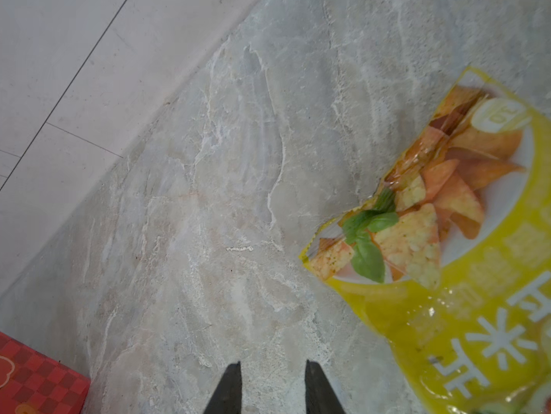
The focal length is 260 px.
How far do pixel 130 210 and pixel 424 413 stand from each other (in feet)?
1.054

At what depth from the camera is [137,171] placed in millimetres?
316

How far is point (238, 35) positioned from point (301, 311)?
25.8 cm

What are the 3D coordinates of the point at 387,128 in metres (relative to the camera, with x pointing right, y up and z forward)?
(0.074, 0.048, 0.176)

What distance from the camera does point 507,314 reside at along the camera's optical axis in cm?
9.4

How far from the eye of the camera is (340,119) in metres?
0.195

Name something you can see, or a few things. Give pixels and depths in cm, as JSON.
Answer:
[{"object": "loose packet", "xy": [515, 261], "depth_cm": 9.6}, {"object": "desk", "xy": [235, 180], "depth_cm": 23.3}]

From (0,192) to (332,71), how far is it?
0.421 m

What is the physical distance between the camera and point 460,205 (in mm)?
109

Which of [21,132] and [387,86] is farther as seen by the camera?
[21,132]

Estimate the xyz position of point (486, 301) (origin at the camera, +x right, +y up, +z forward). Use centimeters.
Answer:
(8.2, -3.4, 9.8)

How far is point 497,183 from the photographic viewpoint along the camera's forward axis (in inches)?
4.13

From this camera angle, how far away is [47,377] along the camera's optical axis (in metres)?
0.245

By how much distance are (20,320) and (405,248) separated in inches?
22.22

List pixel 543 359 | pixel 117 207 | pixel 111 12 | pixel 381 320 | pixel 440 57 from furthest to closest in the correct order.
pixel 117 207
pixel 111 12
pixel 440 57
pixel 381 320
pixel 543 359

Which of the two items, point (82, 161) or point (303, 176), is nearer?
point (303, 176)

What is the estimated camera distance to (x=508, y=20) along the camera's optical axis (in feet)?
0.513

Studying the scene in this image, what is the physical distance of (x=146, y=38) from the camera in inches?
11.49
